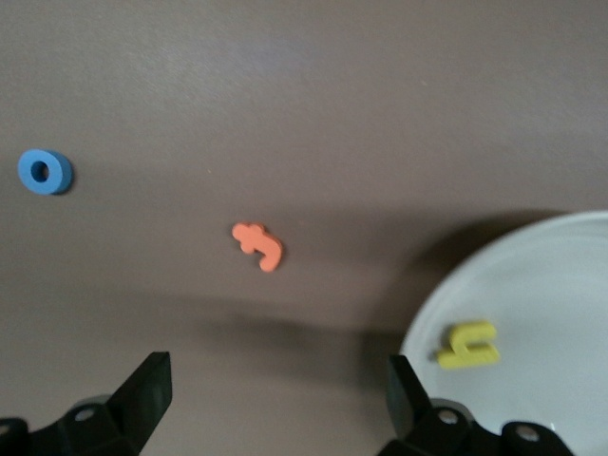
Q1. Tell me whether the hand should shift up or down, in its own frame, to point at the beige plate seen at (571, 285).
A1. up

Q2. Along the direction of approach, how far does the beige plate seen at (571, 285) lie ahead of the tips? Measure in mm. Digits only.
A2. 41

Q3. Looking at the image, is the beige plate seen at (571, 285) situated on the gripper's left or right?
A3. right

